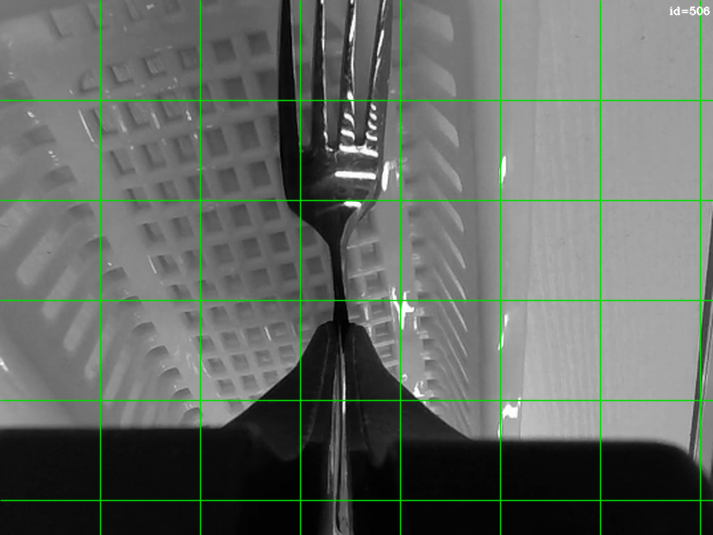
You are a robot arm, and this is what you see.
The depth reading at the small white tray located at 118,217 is 130 millimetres.
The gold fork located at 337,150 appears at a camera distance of 118 millimetres.
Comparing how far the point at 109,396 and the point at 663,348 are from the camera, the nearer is the point at 109,396.
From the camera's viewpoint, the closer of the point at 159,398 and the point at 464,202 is the point at 464,202.
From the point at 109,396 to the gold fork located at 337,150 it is 105 millimetres.
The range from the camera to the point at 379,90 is 113 millimetres.
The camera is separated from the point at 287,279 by 145 millimetres.
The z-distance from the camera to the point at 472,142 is 129 millimetres.
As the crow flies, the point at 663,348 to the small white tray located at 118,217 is 187 millimetres.
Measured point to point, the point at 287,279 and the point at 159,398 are 68 millimetres apart.
